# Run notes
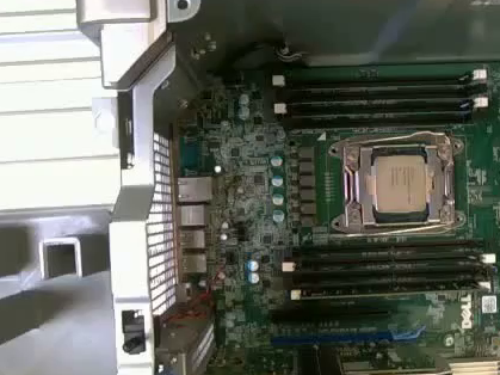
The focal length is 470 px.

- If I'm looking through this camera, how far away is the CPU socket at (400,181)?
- 13.6 inches
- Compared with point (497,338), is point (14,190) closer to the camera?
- No
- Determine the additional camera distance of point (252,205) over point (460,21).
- 3.1 inches
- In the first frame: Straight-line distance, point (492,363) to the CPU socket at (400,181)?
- 6.1 inches
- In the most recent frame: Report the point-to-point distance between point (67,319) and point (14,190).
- 4.5 inches
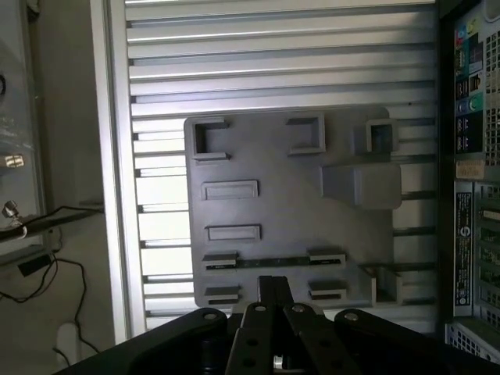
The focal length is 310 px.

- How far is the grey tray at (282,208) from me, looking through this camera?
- 12.8 inches
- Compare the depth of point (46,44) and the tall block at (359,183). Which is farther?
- Point (46,44)
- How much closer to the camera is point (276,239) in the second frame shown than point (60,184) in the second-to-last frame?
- 2.5 inches
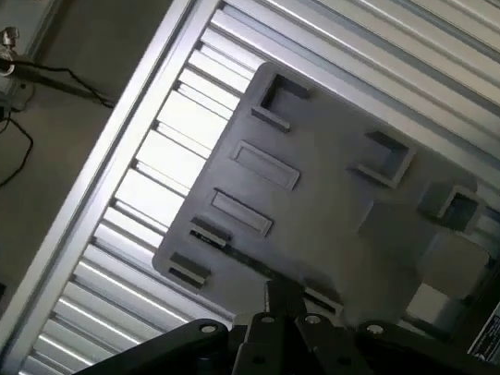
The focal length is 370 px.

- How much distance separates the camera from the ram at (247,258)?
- 12.2 inches
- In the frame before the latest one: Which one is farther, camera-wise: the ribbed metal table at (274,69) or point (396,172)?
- The ribbed metal table at (274,69)
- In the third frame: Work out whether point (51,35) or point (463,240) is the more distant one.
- Point (51,35)
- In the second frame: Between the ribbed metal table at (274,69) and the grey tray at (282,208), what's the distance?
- 5.8 inches
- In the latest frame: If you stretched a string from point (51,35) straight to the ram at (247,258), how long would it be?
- 46.4 inches
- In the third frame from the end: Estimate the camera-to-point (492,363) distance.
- 13.1 inches
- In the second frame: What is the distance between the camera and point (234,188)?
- 12.6 inches
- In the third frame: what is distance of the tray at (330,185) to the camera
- 12.3 inches
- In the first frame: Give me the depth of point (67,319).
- 14.9 inches
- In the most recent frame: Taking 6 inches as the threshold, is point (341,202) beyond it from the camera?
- Yes
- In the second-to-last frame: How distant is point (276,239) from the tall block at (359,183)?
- 6.1 inches
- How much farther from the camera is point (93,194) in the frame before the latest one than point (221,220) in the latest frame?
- 34.3 inches
